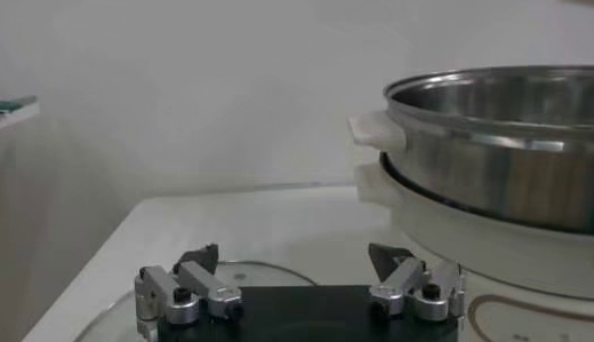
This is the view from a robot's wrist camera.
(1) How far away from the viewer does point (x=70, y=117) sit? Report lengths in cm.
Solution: That's 66.2 cm.
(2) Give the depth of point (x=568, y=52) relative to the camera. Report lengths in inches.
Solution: Maybe 25.3 in.
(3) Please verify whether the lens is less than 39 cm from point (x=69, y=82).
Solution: no
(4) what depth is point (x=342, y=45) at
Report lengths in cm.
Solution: Estimated at 62.8 cm.
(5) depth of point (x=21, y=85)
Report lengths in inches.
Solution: About 25.1 in.
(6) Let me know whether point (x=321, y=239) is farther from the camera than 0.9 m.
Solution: no
